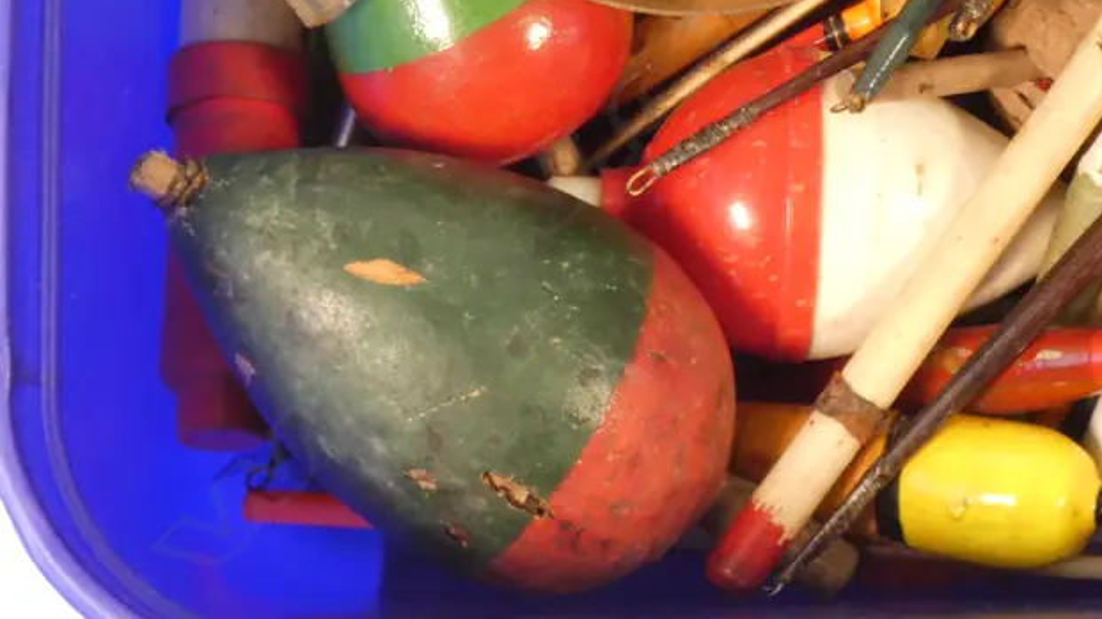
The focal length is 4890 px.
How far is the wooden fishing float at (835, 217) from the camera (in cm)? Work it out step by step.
Edge pixels: (553, 183), (1054, 214)
Real size ≈ 6.7 cm
Size in the image = √((1054 − 553)² + (214 − 183)²) = 502 px
Depth = focal length × real size / size in the image = 4890 × 6.7 / 502 = 65.3 cm
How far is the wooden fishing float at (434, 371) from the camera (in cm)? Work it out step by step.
Edge pixels: (130, 182), (735, 423)
Real size ≈ 8.5 cm
Size in the image = √((735 − 130)² + (423 − 182)²) = 651 px
Depth = focal length × real size / size in the image = 4890 × 8.5 / 651 = 63.8 cm
